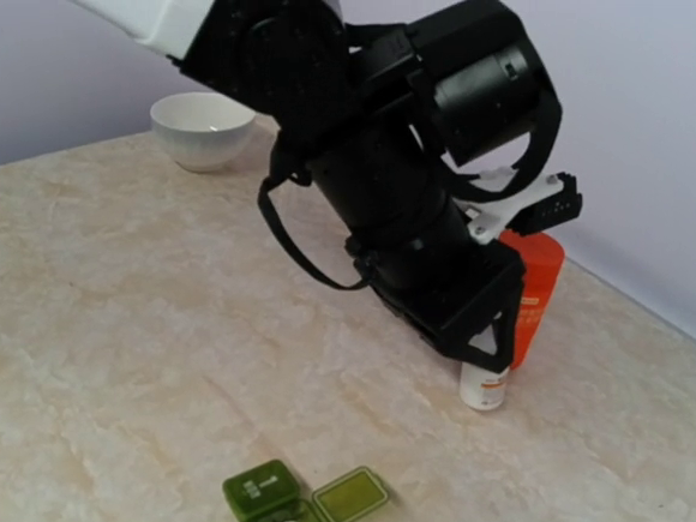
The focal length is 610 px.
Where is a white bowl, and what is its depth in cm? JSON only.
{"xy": [201, 132], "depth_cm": 62.0}
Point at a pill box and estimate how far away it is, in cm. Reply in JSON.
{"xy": [265, 498], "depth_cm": 33.8}
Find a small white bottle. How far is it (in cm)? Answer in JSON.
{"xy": [481, 387], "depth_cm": 43.0}
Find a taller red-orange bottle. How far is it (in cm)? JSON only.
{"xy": [543, 252], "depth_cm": 43.3}
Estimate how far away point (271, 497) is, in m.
0.339
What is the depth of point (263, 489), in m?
0.342
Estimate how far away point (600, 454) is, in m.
0.426
